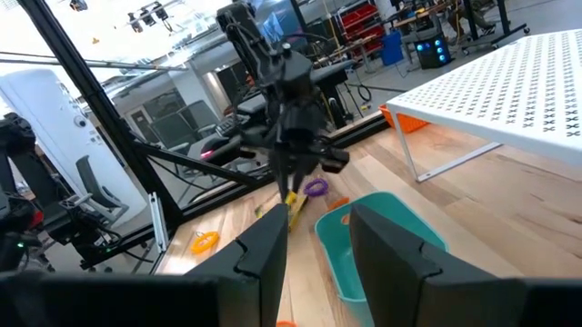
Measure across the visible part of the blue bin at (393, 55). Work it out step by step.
Physical span ≈ 49.7 cm
Edge pixels: (389, 33), (393, 64)
Span in the image = √((393 − 389)² + (64 − 33)²) = 31 px
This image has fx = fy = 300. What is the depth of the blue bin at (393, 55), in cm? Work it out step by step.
Distance = focal length × physical span ÷ span in the image = 300 × 49.7 ÷ 31 = 481.0 cm
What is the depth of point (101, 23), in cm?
380.9
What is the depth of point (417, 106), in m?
0.355
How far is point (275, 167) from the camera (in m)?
0.471
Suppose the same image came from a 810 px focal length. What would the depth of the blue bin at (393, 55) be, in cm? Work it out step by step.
Distance = focal length × physical span ÷ span in the image = 810 × 49.7 ÷ 31 = 1298.6 cm
